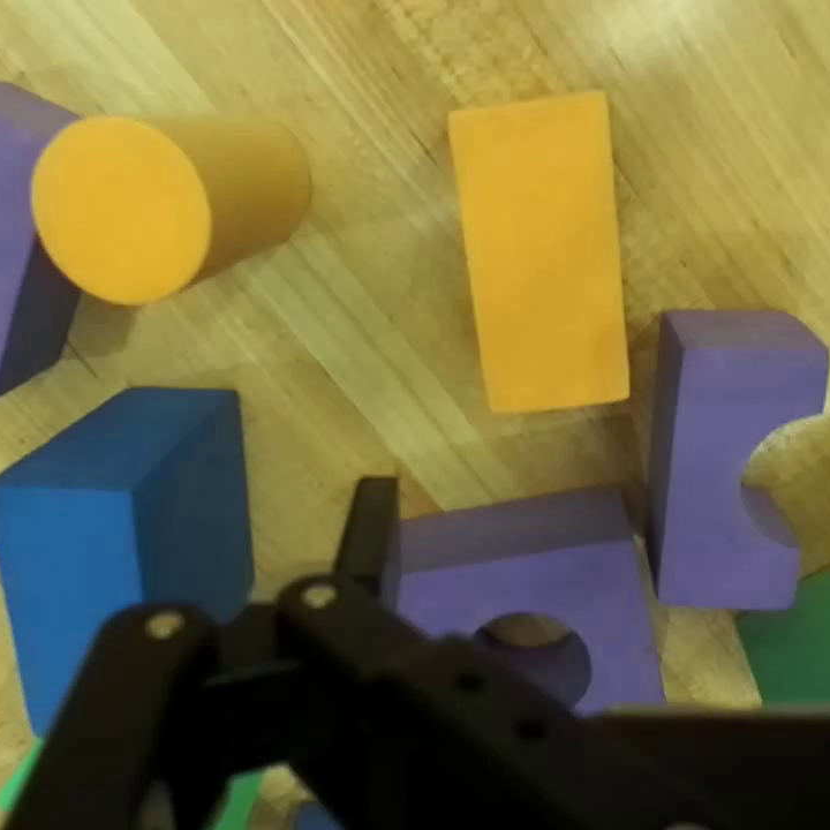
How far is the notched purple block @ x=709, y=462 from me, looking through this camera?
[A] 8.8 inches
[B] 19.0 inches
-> A
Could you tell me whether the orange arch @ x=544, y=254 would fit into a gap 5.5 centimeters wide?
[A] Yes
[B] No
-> A
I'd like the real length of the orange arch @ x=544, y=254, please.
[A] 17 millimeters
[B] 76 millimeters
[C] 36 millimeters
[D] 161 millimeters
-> B
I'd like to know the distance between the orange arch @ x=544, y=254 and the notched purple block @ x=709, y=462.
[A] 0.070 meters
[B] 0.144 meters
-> A
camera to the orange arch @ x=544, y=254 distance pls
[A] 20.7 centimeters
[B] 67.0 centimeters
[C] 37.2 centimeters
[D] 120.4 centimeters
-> A
